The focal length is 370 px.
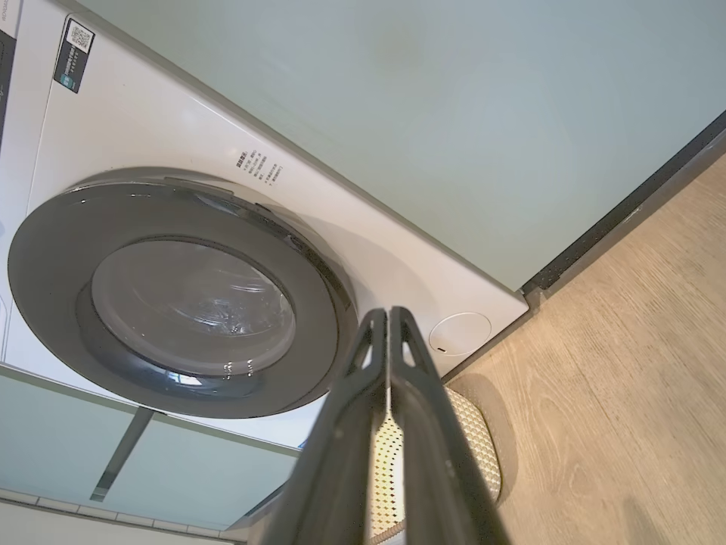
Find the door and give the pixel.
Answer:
(51, 250)

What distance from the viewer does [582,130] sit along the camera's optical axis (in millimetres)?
424

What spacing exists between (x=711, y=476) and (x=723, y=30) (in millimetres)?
484

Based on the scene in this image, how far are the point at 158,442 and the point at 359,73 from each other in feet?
2.978

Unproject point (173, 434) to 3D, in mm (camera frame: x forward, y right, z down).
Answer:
(856, -427, 368)

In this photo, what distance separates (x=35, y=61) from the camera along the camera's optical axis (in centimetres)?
36.7

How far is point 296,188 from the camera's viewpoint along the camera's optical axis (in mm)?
469

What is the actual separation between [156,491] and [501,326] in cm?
105.6

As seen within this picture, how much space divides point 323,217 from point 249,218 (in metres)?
0.094

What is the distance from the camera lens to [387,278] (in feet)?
1.851

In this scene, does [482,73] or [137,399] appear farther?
[137,399]

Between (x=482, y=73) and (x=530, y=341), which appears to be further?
(x=530, y=341)

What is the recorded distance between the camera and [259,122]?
1.370 feet

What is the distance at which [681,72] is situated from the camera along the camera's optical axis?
382 millimetres

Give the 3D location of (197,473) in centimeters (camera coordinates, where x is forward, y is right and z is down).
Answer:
(98.3, -43.1, 52.7)

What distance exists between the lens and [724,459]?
0.342 meters

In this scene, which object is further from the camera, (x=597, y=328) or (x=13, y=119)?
(x=597, y=328)

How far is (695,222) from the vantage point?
0.487 meters
